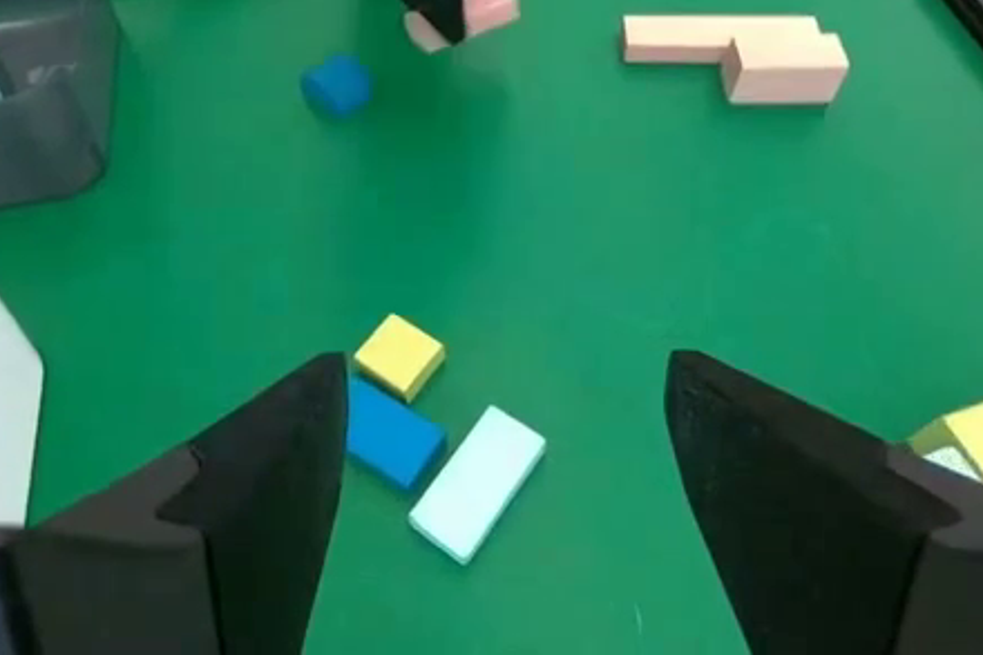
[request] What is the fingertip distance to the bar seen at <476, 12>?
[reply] Something like 0.359 m.
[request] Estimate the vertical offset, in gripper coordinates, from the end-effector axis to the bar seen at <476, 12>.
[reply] Go 0.041 m up.
